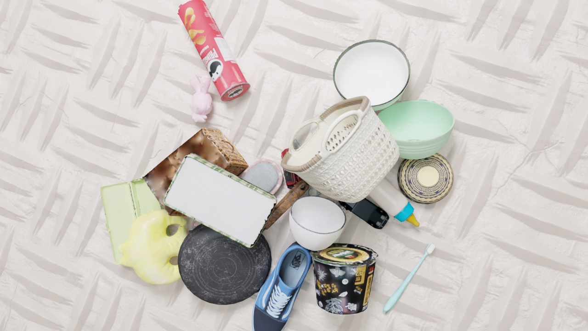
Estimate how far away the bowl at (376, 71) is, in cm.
87.6
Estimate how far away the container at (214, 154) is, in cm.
92.7
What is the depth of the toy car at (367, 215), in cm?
89.3
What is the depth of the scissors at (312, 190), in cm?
92.6
